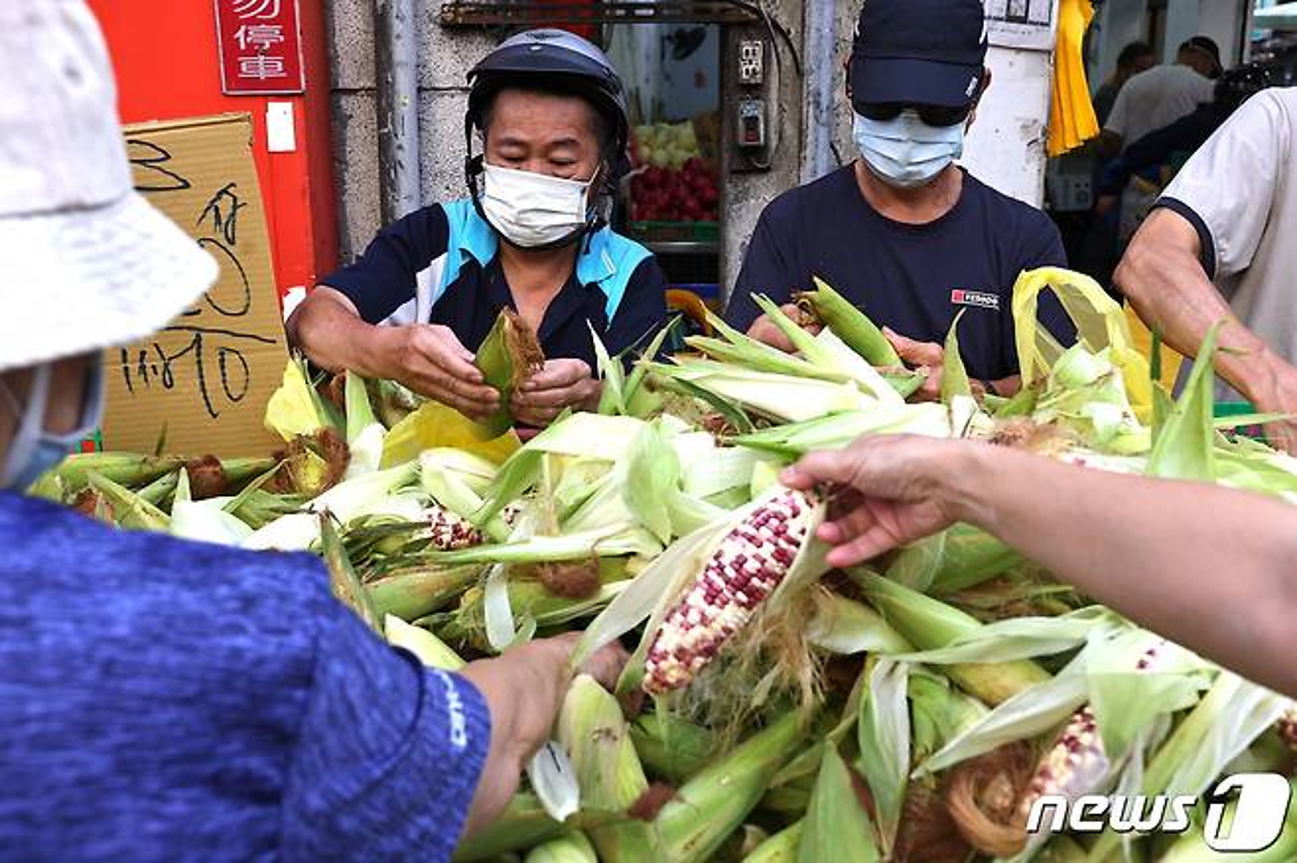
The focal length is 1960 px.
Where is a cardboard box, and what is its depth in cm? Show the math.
Position in the image: (225, 324)
Edge pixels: (198, 454), (213, 119)
Span in pixels = sqrt((213 - 198)^2 + (454 - 119)^2) = 335 px
Actual span ≈ 38.5 cm
Depth = focal length * actual span / span in pixels = 1960 * 38.5 / 335 = 225.3 cm
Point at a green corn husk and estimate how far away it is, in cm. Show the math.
Position in the image: (945, 631)
Edge pixels: (852, 570), (1022, 690)
Span in pixels = sqrt((1022 - 852)^2 + (690 - 570)^2) = 208 px
Actual span ≈ 16.0 cm
Depth = focal length * actual span / span in pixels = 1960 * 16.0 / 208 = 150.8 cm
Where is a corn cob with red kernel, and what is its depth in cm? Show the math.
Position in the image: (730, 590)
Edge pixels: (647, 690), (805, 495)
Span in pixels = sqrt((805 - 647)^2 + (690 - 495)^2) = 251 px
Actual span ≈ 19.0 cm
Depth = focal length * actual span / span in pixels = 1960 * 19.0 / 251 = 148.4 cm
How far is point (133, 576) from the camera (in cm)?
116.4
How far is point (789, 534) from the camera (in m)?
1.481
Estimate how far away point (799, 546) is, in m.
1.480
